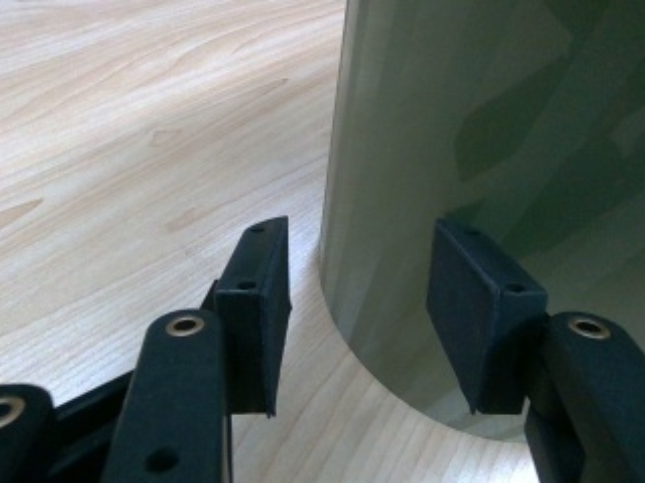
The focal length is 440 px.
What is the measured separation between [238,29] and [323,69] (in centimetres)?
7.8

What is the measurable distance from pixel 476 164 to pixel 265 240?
0.05m

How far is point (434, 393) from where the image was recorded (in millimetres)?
166

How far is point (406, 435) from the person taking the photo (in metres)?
0.17

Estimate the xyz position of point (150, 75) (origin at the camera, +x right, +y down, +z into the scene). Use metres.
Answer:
(-0.113, -0.109, 0.286)

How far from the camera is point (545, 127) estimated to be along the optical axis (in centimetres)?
8.9

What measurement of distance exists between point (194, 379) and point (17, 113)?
0.846 ft

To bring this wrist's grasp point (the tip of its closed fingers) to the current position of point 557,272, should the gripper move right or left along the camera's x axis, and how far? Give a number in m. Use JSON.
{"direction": "right", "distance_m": 0.040}

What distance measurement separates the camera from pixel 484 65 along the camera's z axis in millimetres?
89

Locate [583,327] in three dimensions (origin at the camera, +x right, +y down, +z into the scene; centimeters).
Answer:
(4.2, 1.4, 7.0)

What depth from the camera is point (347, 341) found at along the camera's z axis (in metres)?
0.19

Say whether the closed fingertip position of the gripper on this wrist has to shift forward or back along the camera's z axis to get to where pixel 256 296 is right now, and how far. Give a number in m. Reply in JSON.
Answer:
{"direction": "back", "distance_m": 0.038}

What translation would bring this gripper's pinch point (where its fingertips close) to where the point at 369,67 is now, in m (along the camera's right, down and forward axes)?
(0.003, -0.053, 0.001)

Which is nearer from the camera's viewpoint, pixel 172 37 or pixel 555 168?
pixel 555 168

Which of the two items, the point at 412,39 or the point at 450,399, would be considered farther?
the point at 450,399

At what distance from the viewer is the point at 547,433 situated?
0.223ft

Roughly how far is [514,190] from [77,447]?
0.323ft

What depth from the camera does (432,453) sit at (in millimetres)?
170

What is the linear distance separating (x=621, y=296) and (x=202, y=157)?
0.697ft

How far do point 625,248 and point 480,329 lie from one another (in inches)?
1.77

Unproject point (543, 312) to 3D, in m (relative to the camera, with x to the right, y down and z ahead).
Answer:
(0.037, 0.012, 0.073)

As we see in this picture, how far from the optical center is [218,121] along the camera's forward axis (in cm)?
26.9

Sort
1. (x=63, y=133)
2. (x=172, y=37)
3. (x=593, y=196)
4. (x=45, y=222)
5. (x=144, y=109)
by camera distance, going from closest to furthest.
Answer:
(x=593, y=196)
(x=45, y=222)
(x=63, y=133)
(x=144, y=109)
(x=172, y=37)

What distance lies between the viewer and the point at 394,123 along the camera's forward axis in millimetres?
115

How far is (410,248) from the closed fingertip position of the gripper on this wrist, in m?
0.02

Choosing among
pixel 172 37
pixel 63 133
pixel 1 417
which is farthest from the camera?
pixel 172 37

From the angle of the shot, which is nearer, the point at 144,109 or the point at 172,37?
the point at 144,109
